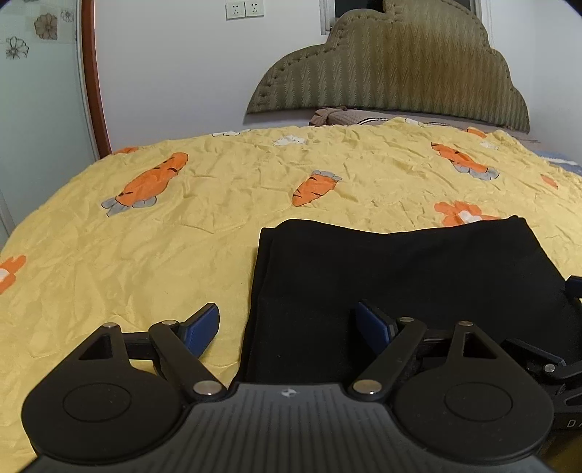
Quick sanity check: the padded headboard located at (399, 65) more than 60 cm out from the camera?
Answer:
Yes
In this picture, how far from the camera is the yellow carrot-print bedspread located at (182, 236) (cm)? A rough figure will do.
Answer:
25 cm
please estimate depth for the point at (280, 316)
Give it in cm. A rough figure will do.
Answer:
15 cm
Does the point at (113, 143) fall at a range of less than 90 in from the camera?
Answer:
Yes
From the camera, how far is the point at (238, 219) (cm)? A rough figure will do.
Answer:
28 cm
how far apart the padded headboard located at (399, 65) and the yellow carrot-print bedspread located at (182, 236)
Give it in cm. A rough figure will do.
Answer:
138 cm
